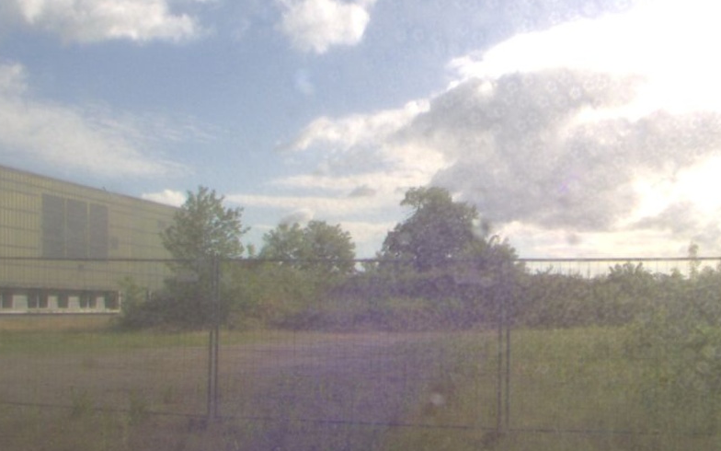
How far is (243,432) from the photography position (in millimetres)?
9288

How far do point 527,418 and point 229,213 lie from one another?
1713 inches

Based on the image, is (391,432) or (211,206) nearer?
(391,432)

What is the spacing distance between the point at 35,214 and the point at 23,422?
56469 millimetres

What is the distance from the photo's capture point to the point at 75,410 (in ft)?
36.8

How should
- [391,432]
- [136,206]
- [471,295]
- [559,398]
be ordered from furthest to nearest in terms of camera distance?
[136,206], [471,295], [559,398], [391,432]

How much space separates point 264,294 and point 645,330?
2798 centimetres

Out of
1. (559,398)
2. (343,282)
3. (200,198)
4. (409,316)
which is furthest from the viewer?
(343,282)

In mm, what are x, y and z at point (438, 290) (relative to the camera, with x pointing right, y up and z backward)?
(5663, -4571, -64970)

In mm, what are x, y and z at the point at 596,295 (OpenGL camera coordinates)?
(17871, -5127, -67128)

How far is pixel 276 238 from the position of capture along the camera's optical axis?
251 ft

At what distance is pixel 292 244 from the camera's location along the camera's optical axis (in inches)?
2981

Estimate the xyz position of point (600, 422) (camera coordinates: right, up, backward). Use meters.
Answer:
(2.76, -2.16, -10.05)

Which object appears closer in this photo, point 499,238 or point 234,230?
point 234,230

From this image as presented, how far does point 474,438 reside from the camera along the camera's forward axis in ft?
31.7

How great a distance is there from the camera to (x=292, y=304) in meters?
55.6

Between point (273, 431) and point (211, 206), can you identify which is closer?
point (273, 431)

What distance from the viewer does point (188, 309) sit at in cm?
5196

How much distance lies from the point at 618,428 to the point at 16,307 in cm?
5713

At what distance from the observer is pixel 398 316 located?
56468mm

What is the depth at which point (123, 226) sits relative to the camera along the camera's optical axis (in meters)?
74.9

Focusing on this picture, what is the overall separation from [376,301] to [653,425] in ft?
164

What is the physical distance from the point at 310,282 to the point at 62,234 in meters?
18.0
